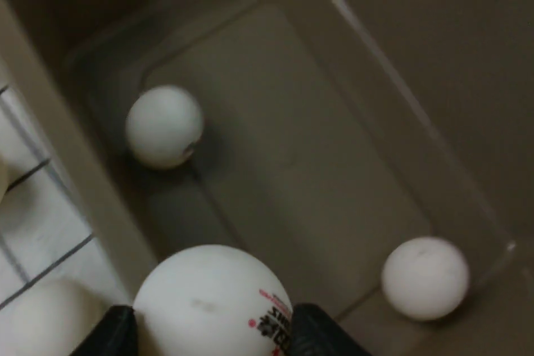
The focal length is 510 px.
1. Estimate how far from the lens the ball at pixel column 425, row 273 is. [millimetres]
246 millimetres
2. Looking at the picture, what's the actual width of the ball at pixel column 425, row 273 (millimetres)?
42 millimetres
